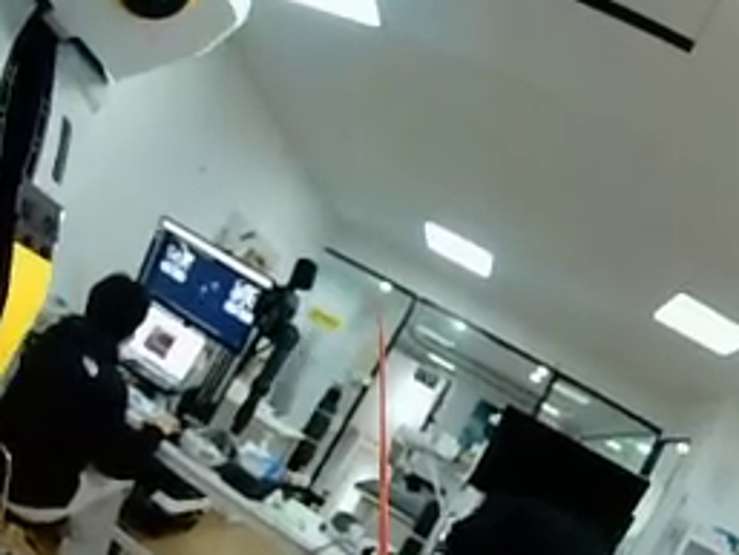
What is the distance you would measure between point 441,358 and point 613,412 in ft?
6.101

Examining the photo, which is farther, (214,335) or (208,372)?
(208,372)

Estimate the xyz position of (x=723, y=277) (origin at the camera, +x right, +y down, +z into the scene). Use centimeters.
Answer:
(184.2, -4.0, 279.4)

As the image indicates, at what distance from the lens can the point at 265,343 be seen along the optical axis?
3431 millimetres

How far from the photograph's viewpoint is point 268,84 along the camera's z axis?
3952 millimetres

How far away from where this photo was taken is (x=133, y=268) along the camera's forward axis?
372.7 cm

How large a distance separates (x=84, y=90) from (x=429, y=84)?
2.848 m

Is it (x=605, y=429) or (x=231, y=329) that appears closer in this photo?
(x=231, y=329)

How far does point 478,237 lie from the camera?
447.8 cm

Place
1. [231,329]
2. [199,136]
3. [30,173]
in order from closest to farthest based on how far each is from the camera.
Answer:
[30,173] → [231,329] → [199,136]

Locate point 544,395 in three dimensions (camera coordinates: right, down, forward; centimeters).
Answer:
(171.9, 113.5, 569.3)

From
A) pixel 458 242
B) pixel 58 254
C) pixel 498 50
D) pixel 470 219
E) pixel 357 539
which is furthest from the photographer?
pixel 458 242

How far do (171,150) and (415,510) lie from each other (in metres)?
2.564

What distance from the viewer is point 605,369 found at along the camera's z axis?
5645mm

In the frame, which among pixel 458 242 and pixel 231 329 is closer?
pixel 231 329

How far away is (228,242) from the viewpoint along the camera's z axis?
15.344ft

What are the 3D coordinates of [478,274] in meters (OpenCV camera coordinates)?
(0.958, -0.032, 5.291)

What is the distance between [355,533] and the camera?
1.943 meters

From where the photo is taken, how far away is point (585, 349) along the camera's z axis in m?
5.523

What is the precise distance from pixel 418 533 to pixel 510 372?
308.5cm

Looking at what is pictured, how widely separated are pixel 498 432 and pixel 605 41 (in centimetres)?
145.7

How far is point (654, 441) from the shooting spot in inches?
216.96

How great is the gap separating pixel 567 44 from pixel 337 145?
2.556 m
